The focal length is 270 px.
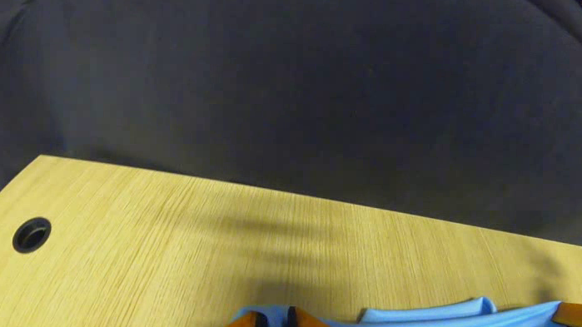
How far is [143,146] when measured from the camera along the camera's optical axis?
0.932ft

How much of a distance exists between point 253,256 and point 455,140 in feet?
0.77

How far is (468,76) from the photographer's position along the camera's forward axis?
183mm

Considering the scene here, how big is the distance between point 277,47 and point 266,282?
222mm

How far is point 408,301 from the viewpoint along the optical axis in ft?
0.65

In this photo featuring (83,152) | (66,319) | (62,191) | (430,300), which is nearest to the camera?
(66,319)

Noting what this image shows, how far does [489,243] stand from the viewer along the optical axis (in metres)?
0.28

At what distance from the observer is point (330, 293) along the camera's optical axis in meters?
0.20

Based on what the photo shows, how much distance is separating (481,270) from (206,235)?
323 mm

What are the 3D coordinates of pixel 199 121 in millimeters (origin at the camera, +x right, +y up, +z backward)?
(-91, 50, -256)

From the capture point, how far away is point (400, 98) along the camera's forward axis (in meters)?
0.21

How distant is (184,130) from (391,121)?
20.5 centimetres

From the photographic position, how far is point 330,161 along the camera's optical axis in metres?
0.27

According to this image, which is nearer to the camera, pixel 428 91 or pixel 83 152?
pixel 428 91

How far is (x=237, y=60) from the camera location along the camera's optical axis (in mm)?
210

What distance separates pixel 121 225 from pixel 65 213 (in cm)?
8.9

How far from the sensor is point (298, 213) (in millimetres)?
286

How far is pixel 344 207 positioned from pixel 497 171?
7.66 inches

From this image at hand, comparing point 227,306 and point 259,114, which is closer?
point 227,306

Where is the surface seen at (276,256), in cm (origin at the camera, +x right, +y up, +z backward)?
(-1.3, -9.6, -23.0)

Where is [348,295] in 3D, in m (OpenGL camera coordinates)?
(0.052, -0.127, -0.200)

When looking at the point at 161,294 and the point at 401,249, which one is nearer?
the point at 161,294

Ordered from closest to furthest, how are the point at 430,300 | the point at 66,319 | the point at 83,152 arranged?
the point at 66,319, the point at 430,300, the point at 83,152
